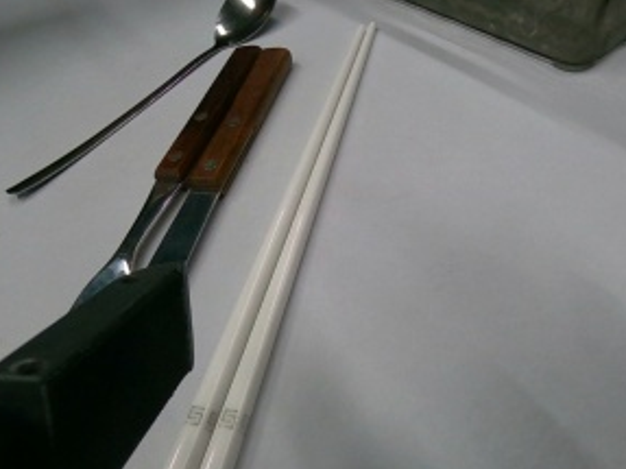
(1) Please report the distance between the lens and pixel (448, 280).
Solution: approximately 14.5 centimeters
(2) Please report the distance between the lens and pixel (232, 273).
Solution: approximately 16.8 centimeters
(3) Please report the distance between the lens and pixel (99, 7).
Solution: approximately 36.9 centimeters
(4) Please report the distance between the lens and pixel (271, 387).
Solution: approximately 13.7 centimeters
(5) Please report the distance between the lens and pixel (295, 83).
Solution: approximately 23.9 centimeters
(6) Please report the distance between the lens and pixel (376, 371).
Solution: approximately 13.2 centimeters
